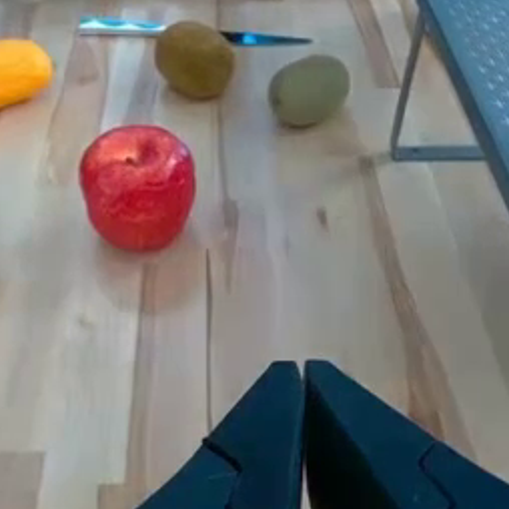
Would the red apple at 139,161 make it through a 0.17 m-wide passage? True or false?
True.
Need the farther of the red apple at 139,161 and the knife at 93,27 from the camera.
The more distant is the knife.
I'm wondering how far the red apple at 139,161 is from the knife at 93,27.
I get 308 mm.
